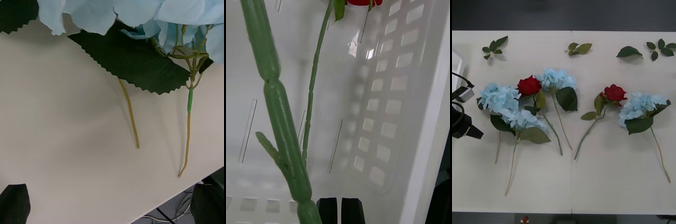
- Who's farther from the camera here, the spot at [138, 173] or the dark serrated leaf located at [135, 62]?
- The more distant is the spot at [138, 173].
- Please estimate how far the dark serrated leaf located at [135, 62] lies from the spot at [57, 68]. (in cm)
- The distance is about 8.1 cm.
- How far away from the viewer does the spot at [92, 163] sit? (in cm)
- Looks like 24.3 cm.
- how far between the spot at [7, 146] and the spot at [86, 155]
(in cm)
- That's roughly 8.9 cm.
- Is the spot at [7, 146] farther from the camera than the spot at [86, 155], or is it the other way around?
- The spot at [86, 155] lies farther out.
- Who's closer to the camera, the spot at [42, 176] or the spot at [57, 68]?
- Closer: the spot at [57, 68]
